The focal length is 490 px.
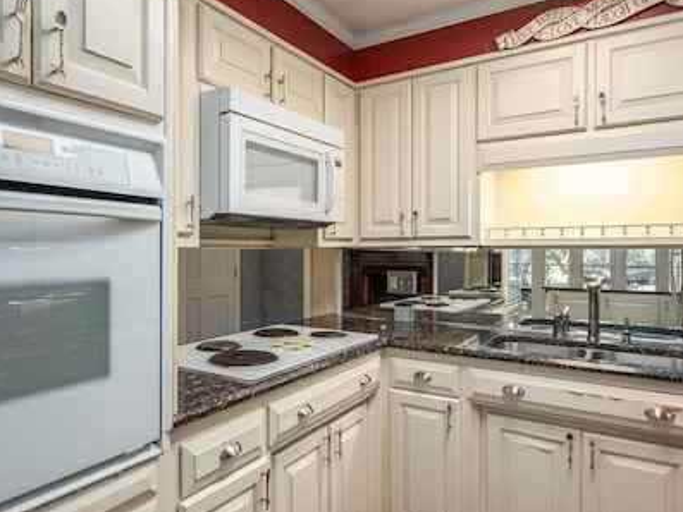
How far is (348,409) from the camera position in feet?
6.39

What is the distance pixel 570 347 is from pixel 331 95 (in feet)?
5.28

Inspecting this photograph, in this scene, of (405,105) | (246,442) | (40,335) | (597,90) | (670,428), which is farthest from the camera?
(405,105)

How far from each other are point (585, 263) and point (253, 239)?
1.54 m

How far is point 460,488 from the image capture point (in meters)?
2.02

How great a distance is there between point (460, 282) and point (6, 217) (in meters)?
2.20

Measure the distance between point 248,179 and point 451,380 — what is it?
3.75ft

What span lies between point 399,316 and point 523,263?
2.23 ft

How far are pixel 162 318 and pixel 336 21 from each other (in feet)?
6.47

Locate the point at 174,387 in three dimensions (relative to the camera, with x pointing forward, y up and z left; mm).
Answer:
(1145, -318, 407)

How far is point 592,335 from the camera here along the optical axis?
2.24 m

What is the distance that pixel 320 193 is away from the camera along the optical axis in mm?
2085

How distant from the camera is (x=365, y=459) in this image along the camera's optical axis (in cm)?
207

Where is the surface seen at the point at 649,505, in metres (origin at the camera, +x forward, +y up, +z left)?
(1.76, -0.85, -1.04)

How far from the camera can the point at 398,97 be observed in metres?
2.57

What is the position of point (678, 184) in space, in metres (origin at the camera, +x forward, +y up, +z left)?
(2.23, 0.31, -1.43)

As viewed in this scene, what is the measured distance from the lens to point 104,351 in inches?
38.1

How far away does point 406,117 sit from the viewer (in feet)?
8.37

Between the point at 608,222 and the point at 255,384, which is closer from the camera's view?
the point at 255,384

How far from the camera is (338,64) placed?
8.40 ft

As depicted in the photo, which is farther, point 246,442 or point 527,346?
point 527,346

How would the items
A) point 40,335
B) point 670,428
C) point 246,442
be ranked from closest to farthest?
point 40,335
point 246,442
point 670,428

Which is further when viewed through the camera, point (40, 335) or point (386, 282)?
point (386, 282)
